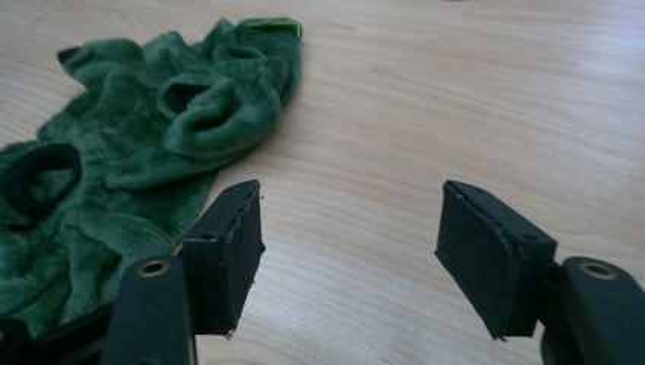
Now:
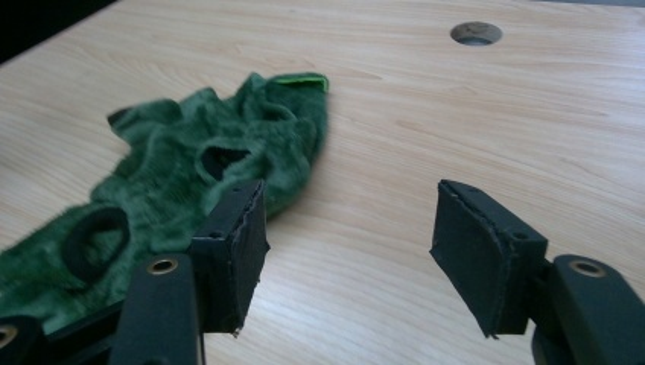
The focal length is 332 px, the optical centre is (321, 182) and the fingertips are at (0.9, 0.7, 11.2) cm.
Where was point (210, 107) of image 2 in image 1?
[175, 50]
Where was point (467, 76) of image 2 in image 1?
[443, 28]
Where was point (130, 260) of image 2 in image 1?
[81, 197]
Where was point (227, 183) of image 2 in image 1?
[191, 114]
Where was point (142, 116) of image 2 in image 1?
[97, 54]
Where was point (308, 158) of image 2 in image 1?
[279, 93]
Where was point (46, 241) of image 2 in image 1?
out of view
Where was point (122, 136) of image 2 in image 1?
[75, 75]
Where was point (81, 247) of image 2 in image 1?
[25, 184]
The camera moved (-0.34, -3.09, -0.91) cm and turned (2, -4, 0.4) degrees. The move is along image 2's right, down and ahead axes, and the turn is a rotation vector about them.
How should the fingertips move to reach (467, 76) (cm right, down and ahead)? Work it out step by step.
In image 1: (443, 28)
Lens distortion: small
Without the rotation = (443, 28) rotated by (-2, 4, -0.4) degrees = (467, 37)
Shift in y = 37 − 76 = -39 px
Pixels from centre = 37 − 182 = -145 px
Depth = (focal length × move down − pixels from centre × move ahead) / shift = (332 × (-3.09) − (-145) × (-0.91)) / (-39) = (-1025.88 − 131.95) / (-39) = -1157.83 / (-39) = 29.7 cm
Right of the camera = (x − centre x) × depth / focal length = (467 − 321) × 29.7 / 332 = 13.1 cm
Down from the camera = (y − centre y) × depth / focal length = (76 − 182) × 29.7 / 332 = -9.5 cm
Offset = (right, down, depth) − fingertips = (13.1, -9.5, 29.7) − (0.9, 0.7, 11.2) = (12.2, -10.2, 18.5) cm
Would the fingertips close on that exact spot? no
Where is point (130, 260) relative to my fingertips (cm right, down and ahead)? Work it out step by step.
In image 1: (81, 197)
Lens distortion: small
Without the rotation = (81, 197) rotated by (-2, 4, -0.4) degrees = (114, 209)
Shift in y = 209 − 260 = -51 px
Pixels from centre = 209 − 182 = 27 px
Depth = (focal length × move down − pixels from centre × move ahead) / shift = (332 × (-3.09) − 27 × (-0.91)) / (-51) = (-1025.88 − (-24.57)) / (-51) = -1001.31 / (-51) = 19.6 cm
Right of the camera ≈ -11.5 cm
Down from the camera ≈ 4.7 cm
Offset = (right, down, depth) − fingertips = (-11.5, 4.7, 19.6) − (0.9, 0.7, 11.2) = (-12.4, 4.0, 8.4) cm
Would the fingertips close on that exact spot? no
